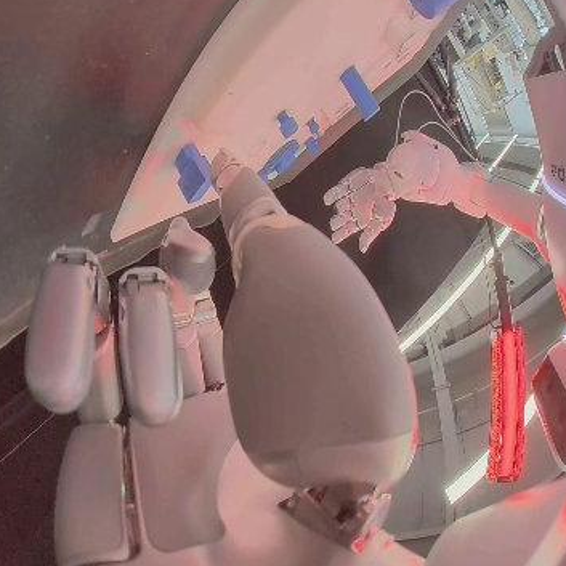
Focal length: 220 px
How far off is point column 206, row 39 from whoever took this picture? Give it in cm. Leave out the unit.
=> 6.0
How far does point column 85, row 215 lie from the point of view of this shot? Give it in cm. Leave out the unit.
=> 9.0
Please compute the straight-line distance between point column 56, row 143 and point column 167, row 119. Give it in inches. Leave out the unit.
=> 2.1
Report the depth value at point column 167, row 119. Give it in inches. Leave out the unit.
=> 3.3
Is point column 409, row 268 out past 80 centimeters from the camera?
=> yes
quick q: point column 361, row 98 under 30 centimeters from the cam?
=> yes
